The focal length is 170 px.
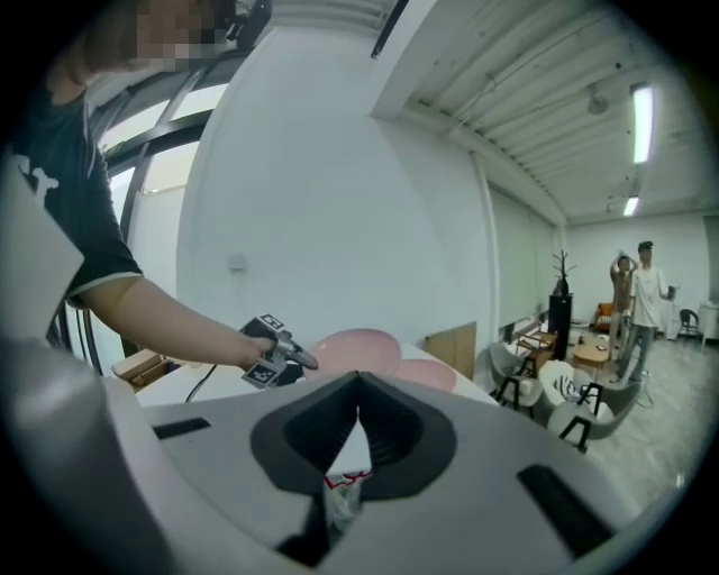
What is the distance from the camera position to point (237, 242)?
748 mm

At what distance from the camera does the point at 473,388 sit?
1.388ft

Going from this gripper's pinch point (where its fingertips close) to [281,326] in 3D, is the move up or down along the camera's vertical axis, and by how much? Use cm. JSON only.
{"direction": "down", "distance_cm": 3.5}

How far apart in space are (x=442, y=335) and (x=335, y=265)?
86.3cm

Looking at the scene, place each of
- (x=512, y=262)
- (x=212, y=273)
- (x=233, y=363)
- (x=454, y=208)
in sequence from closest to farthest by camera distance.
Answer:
(x=233, y=363) → (x=212, y=273) → (x=454, y=208) → (x=512, y=262)

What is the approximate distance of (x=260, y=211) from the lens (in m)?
0.777

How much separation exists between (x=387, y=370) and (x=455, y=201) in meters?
1.420

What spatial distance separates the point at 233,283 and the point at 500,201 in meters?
2.917

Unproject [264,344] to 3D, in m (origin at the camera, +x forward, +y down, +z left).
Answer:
(0.315, 0.114, 0.203)

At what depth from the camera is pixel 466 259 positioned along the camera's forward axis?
123.9 cm

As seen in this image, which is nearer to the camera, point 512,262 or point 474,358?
point 474,358

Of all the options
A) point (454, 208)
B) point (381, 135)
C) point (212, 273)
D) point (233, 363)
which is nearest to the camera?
point (233, 363)

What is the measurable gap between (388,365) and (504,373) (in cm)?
163.3

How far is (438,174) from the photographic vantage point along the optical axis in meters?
1.149

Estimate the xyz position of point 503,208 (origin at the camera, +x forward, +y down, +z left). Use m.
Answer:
(1.760, -1.090, -1.898)

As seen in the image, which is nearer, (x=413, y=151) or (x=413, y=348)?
(x=413, y=348)

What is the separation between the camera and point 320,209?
87.7 cm

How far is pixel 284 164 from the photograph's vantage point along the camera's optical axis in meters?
0.801

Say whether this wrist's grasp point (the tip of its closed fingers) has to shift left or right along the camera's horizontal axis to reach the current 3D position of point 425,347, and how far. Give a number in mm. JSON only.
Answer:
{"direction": "right", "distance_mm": 430}

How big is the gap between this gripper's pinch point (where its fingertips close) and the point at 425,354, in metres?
0.732

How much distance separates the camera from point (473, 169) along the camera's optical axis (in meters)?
1.319

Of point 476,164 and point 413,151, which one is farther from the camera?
point 476,164

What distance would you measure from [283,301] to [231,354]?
0.597m

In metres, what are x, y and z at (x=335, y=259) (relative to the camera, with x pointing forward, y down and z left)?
(0.908, -0.160, 0.147)

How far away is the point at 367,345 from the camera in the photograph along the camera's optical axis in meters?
0.468

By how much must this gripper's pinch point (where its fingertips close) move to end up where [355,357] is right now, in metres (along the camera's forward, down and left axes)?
(0.330, 0.131, 0.011)

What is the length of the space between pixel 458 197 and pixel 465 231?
31.0 cm
